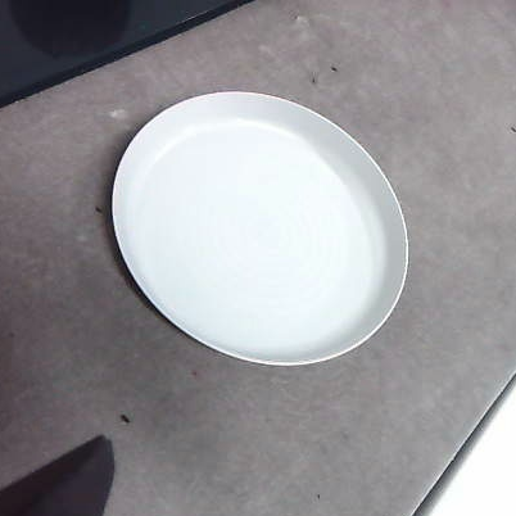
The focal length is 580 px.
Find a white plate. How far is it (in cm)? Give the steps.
Position in the image: (258, 225)
Edges: (150, 120), (369, 338)
Span in the image = √((369 - 150)² + (338 - 120)²) = 309 px
Real span ≈ 18.9 cm
Distance = focal length · real span / span in the image = 580 · 18.9 / 309 = 35.5 cm
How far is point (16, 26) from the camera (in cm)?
35.5
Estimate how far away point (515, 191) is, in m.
0.480
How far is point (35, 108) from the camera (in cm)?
34.7
